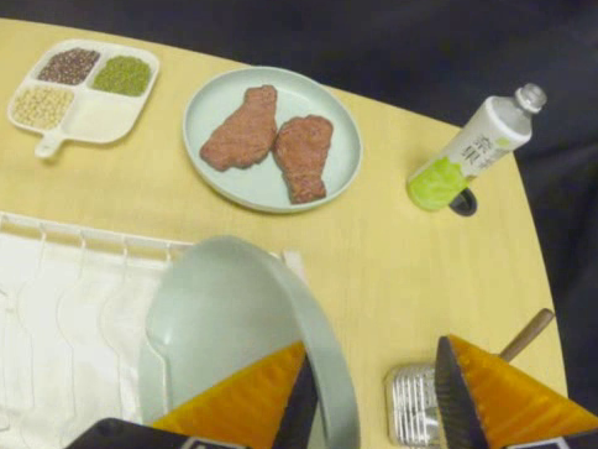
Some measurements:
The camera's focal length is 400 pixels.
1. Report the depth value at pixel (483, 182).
57.8 centimeters
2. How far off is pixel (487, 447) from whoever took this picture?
7.6 centimeters
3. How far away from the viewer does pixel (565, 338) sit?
77.2 centimeters
